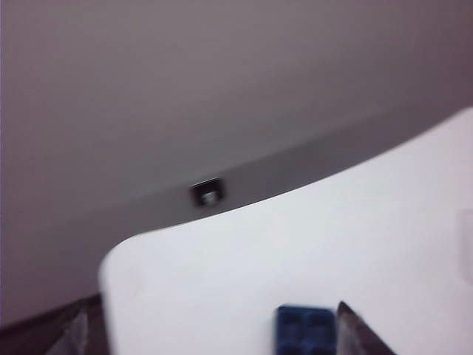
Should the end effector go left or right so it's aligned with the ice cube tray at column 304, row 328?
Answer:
right
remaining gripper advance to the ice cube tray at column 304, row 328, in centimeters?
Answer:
16.6 cm
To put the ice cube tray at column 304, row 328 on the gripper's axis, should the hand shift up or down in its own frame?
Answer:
down
